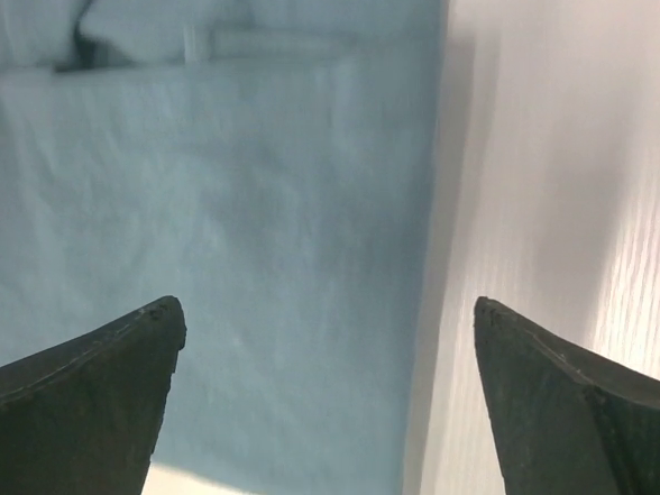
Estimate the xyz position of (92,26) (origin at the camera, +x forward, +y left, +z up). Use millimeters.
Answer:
(245, 119, 111)

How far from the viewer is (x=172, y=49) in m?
0.228

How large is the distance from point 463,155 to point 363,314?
0.078 m

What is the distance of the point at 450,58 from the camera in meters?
0.179

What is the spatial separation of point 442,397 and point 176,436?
15.1 cm

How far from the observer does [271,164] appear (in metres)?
0.215

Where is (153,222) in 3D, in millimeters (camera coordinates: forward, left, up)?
(247, 90, 12)

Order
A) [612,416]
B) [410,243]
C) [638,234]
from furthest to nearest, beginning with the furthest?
1. [410,243]
2. [638,234]
3. [612,416]

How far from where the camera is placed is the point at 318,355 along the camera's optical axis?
8.68 inches

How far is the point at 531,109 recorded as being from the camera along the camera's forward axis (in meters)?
0.170

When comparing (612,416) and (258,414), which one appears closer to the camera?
(612,416)

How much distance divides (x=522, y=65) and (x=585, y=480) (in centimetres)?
14.1

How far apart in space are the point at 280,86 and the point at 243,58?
0.022 meters

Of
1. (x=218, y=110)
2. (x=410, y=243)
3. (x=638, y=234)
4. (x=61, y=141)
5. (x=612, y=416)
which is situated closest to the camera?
(x=612, y=416)

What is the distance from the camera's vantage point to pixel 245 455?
0.809 ft

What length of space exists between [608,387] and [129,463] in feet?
0.342

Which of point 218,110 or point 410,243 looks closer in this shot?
point 410,243

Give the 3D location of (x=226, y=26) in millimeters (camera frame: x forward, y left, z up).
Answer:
(214, 46, 98)

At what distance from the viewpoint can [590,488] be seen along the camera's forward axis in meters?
0.075

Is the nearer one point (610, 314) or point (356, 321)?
point (610, 314)

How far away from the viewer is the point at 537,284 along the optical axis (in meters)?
0.178

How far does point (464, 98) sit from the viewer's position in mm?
179
